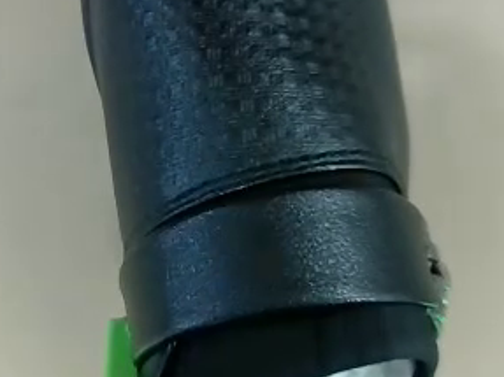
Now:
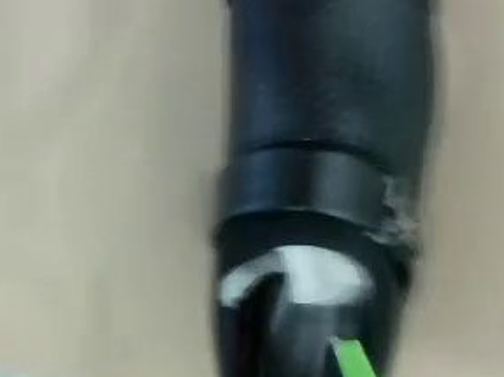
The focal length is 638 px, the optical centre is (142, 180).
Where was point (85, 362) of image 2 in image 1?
out of view
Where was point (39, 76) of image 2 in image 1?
out of view
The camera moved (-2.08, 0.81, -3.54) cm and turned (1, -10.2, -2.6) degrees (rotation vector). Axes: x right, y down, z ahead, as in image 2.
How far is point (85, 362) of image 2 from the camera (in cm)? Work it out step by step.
Same point in image 1: out of view, so can't triangulate
Estimated depth ≈ 35.7 cm
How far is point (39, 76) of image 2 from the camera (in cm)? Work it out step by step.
Same point in image 1: out of view, so can't triangulate
Estimated depth ≈ 32.0 cm
